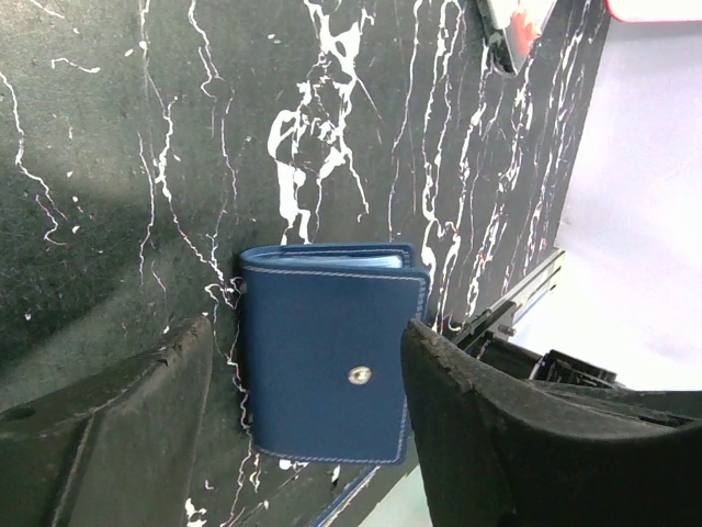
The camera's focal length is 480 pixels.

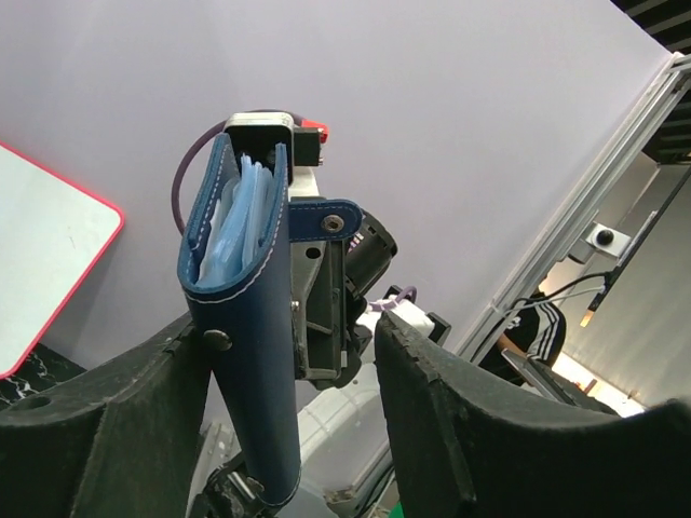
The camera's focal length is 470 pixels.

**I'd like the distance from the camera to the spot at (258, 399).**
~0.124 metres

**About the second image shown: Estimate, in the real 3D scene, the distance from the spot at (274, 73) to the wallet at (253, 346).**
~0.672 metres

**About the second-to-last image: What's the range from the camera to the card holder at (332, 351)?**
~0.206 metres

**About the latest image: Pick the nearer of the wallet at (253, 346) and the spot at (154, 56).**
the wallet at (253, 346)

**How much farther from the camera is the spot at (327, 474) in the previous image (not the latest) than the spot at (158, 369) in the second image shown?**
0.237 metres

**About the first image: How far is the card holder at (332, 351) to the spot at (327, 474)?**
~0.163 metres

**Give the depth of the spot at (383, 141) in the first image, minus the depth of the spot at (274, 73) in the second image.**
-0.447 metres

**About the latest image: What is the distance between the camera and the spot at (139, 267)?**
~0.738 metres

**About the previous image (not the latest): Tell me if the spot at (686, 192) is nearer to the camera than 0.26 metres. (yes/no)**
no

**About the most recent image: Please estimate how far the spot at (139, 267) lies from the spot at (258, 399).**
~0.691 metres

